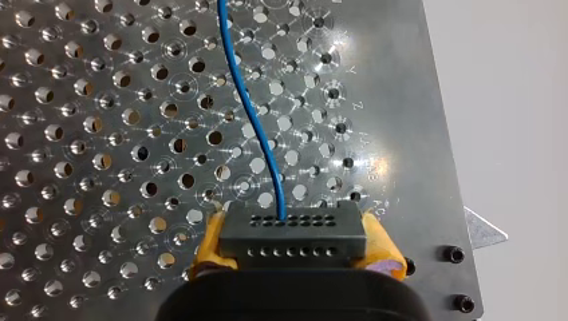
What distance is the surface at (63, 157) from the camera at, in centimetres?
approx. 21.3 centimetres
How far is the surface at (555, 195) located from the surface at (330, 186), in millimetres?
approx. 151 millimetres
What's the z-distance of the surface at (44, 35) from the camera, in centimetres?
approx. 21.0 centimetres
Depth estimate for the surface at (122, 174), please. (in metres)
approx. 0.216 metres
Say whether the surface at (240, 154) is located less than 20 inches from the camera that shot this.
yes
